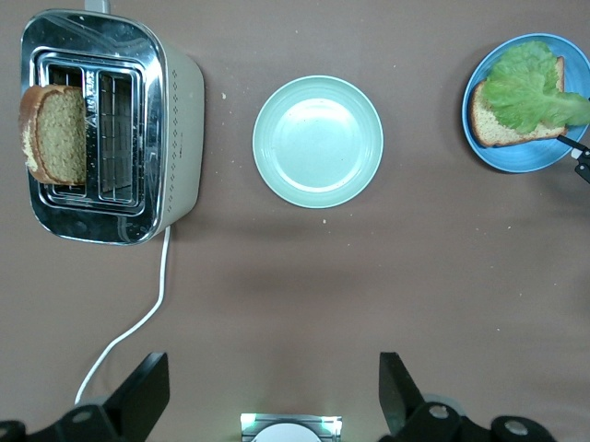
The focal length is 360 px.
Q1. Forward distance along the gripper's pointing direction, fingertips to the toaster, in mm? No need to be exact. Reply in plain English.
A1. 229 millimeters along the approach axis.

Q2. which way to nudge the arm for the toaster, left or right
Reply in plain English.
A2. Easy: left.

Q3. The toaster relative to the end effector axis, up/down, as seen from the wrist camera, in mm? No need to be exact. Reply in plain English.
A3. Approximately 189 millimeters up.

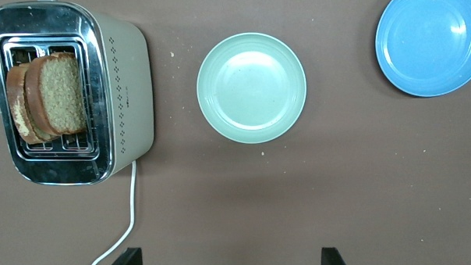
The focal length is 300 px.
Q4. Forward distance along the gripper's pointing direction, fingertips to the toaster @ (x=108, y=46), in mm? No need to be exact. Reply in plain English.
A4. 252 millimeters along the approach axis.

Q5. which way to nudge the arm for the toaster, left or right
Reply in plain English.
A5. Easy: left.

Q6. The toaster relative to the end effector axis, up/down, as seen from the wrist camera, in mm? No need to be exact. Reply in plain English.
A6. Approximately 164 millimeters up.

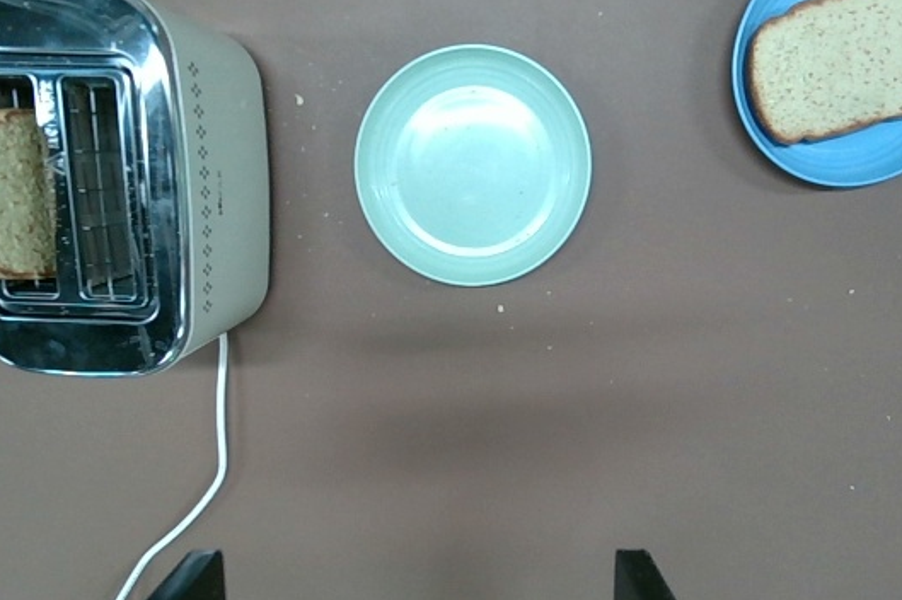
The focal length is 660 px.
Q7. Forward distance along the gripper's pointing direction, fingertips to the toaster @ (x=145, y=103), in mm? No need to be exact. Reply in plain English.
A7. 253 millimeters along the approach axis.

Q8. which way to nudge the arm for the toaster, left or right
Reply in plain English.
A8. Easy: left.

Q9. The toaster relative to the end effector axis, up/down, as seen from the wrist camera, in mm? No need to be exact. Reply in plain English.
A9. Approximately 170 millimeters up.

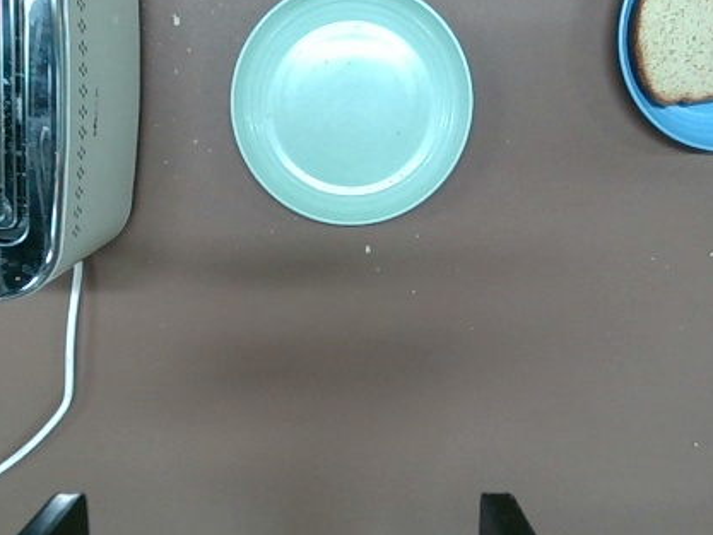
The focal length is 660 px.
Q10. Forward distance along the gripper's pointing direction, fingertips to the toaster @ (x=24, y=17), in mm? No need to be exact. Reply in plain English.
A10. 231 millimeters along the approach axis.

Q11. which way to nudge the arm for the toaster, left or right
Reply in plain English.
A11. Easy: left.

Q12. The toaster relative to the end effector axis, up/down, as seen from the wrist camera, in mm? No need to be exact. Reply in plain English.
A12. Approximately 180 millimeters up.

